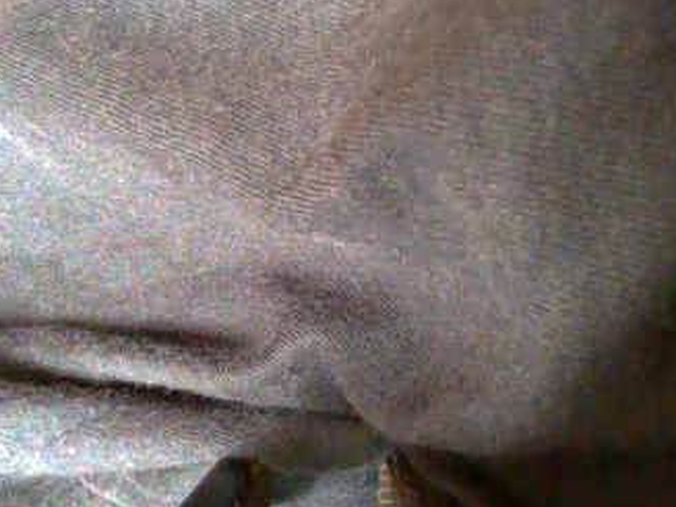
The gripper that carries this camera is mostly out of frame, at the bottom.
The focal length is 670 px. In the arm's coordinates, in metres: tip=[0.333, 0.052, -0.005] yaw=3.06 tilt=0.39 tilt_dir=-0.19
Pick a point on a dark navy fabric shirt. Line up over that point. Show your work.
Dark navy fabric shirt: at (292, 179)
Spot straight below the gripper: (325, 481)
Gap right in the picture ≈ -0.005 m
Gap up in the picture ≈ 0.043 m
Picture right, in the arm's axes = (cos(yaw), sin(yaw)) = (cos(3.06), sin(3.06)) = (-0.997, 0.082)
Picture up, in the arm's axes = (-sin(yaw), cos(yaw)) = (-0.082, -0.997)
Move = gap right * picture right + gap up * picture up = -0.005 * (-0.997, 0.082) + 0.043 * (-0.082, -0.997) = (0.001, -0.043) m
Target = tip + move = (0.333, 0.052) + (0.001, -0.043) = (0.334, 0.009) m
Length of the move = sqrt(0.001^2 + (-0.043)^2) = 0.043 m
Lined up already (within 0.02 m)? 0.043 >= 0.02, so no
